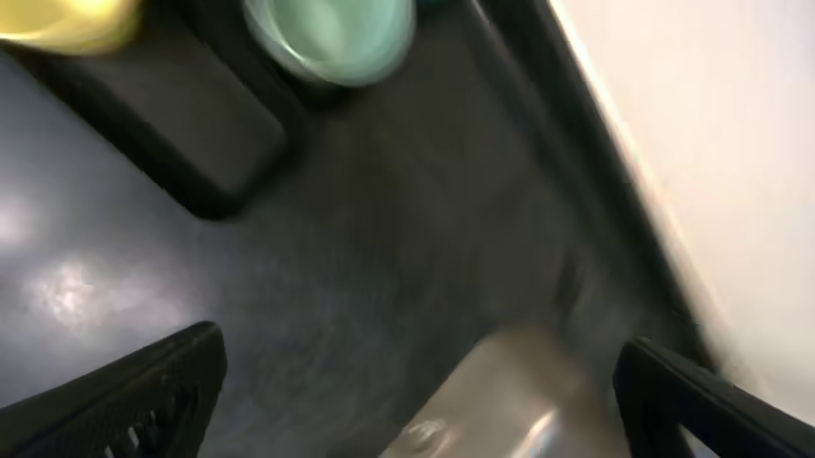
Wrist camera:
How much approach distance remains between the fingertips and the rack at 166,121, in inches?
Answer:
6.8 inches
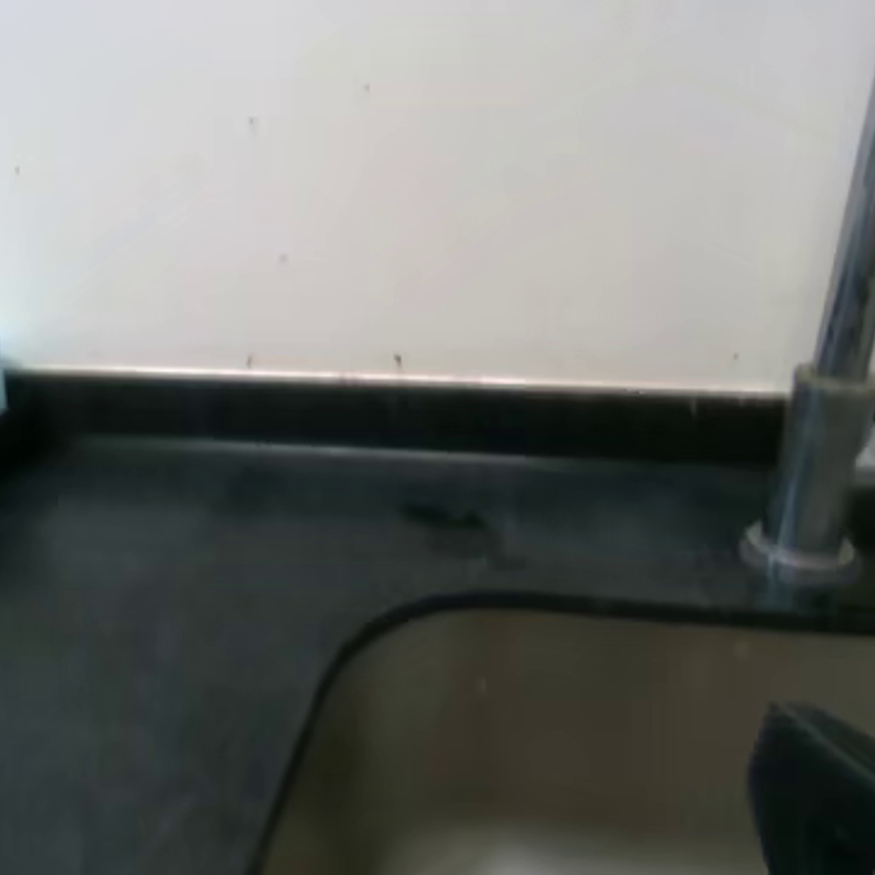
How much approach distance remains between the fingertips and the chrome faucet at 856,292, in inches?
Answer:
10.9 inches
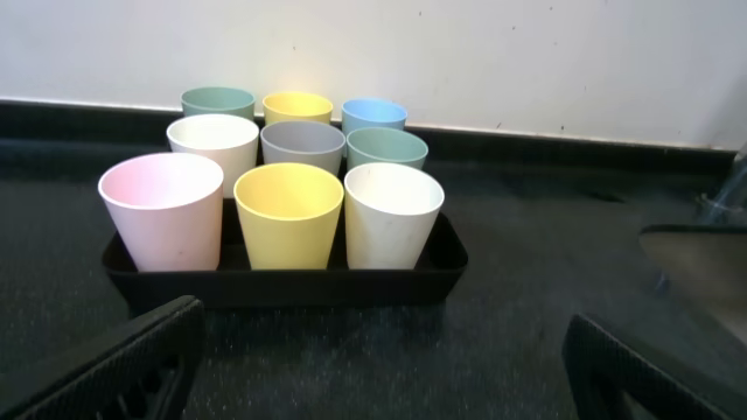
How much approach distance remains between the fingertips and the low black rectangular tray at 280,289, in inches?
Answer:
5.5 inches
